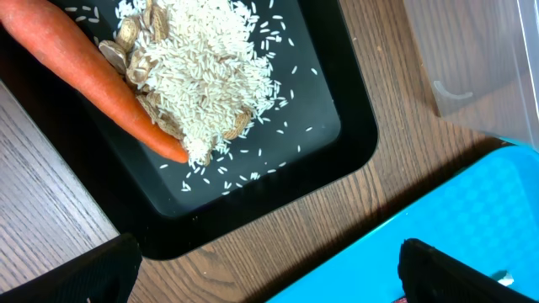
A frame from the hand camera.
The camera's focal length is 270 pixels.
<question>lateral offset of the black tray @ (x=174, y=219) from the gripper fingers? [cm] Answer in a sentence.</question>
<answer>Compared with the fingertips, the black tray @ (x=174, y=219) sits off to the side by 7.7 centimeters left.</answer>
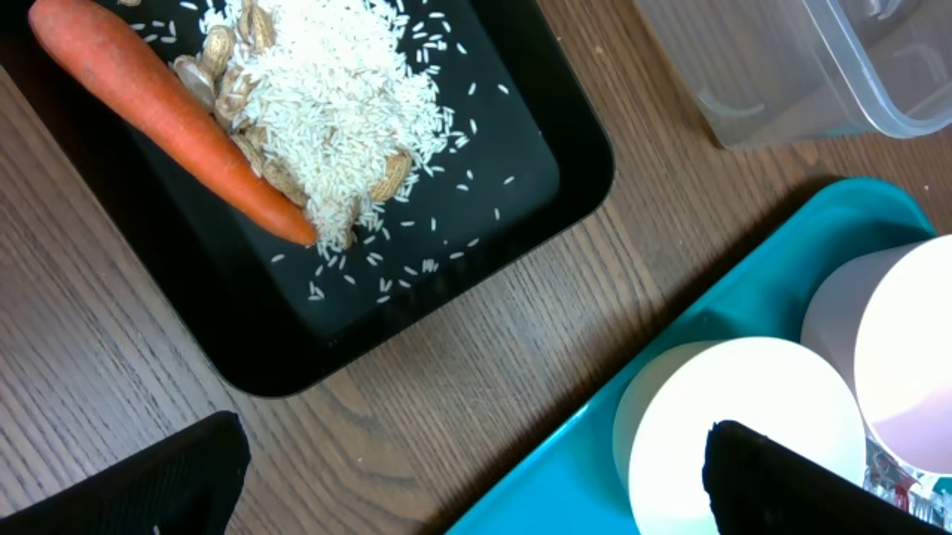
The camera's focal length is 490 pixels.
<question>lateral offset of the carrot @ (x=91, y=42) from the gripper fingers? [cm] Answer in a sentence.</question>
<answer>Compared with the fingertips, the carrot @ (x=91, y=42) sits off to the side by 14.5 centimeters left.</answer>
